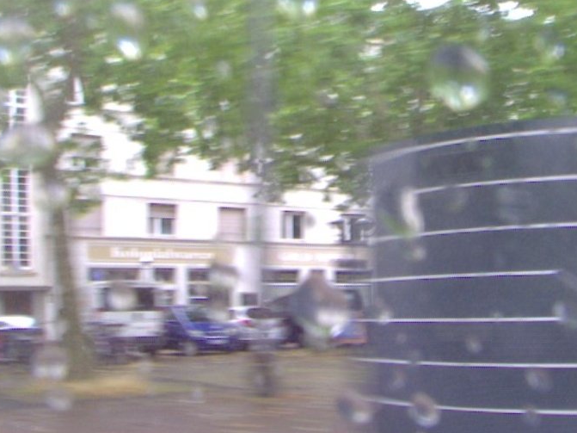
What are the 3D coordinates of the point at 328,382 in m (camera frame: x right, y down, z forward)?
(0.72, 2.84, 14.87)

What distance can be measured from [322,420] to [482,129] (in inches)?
175

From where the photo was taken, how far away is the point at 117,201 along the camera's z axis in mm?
42712

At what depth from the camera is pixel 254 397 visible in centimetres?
1243

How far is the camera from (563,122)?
685cm

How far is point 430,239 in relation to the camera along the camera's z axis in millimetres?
7393

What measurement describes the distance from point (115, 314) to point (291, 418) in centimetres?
1483

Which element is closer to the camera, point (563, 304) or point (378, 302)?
point (563, 304)

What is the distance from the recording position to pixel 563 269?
6.70m

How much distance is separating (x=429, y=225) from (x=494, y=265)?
710 mm

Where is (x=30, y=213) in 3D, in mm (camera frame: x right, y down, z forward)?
(-12036, -25, 40944)

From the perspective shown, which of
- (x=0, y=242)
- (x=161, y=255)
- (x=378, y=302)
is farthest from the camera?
(x=161, y=255)

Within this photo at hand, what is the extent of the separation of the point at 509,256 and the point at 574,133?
1.08 m

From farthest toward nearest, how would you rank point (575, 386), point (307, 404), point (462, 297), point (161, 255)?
point (161, 255) > point (307, 404) > point (462, 297) > point (575, 386)

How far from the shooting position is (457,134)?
287 inches

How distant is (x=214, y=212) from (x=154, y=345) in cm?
2090

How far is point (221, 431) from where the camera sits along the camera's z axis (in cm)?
961

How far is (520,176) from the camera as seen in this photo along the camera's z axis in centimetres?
689

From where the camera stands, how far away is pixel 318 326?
85.2 ft

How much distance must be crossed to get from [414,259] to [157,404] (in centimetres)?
622

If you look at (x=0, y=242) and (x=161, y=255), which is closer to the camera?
(x=0, y=242)

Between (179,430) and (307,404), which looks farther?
(307,404)

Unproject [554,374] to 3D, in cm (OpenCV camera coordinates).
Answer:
(216, 123, 665)
